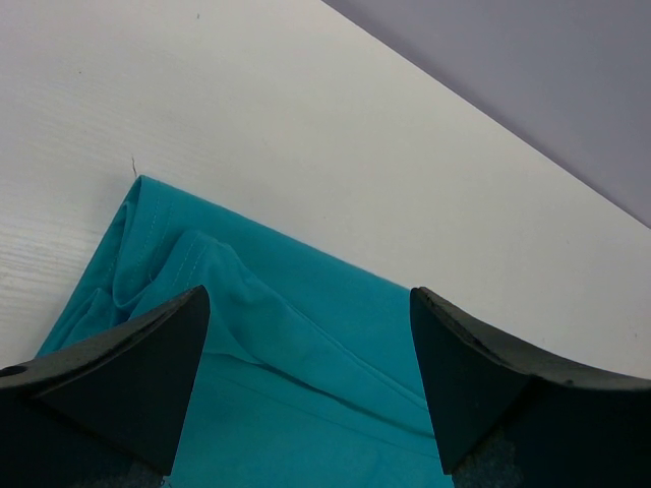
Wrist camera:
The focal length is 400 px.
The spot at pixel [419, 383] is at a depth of 325 millimetres.
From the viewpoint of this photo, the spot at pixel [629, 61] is 334 millimetres away.
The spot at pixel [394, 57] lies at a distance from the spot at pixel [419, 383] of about 285 millimetres.
